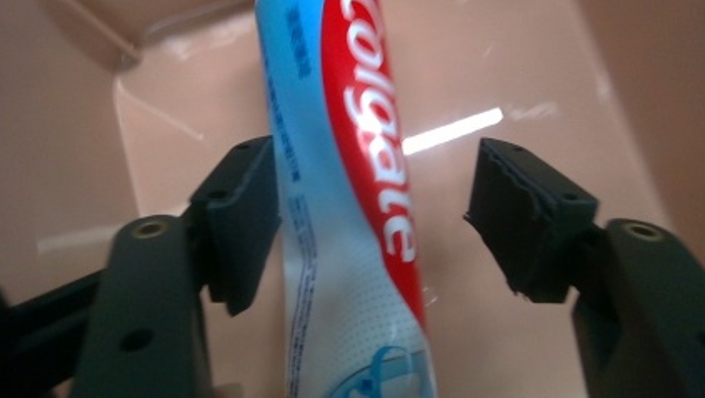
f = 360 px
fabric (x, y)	no fabric visible
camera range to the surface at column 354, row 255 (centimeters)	9.5
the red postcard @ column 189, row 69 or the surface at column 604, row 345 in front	not in this picture
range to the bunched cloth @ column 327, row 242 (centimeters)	no bunched cloth visible
